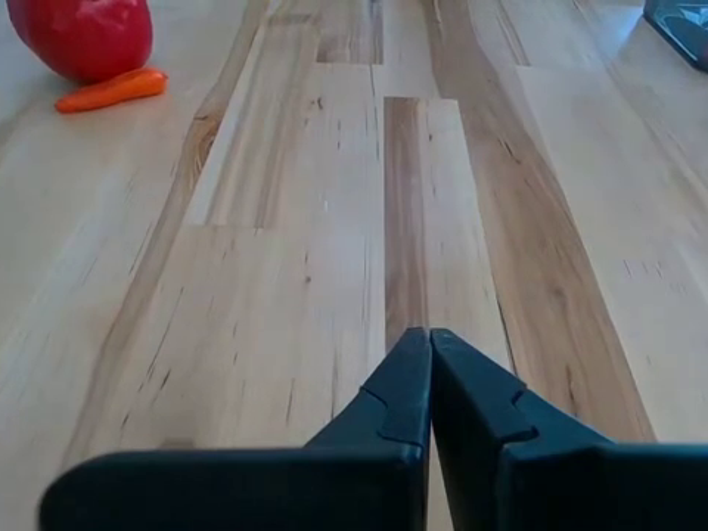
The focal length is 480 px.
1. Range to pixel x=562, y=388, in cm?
15.9 centimetres
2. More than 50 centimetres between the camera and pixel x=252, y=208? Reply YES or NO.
NO
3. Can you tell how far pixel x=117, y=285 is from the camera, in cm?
18.9 centimetres
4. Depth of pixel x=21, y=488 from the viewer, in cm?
14.1 centimetres
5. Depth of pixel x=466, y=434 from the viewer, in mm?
73 millimetres
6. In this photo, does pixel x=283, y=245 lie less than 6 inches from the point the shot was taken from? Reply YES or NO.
NO
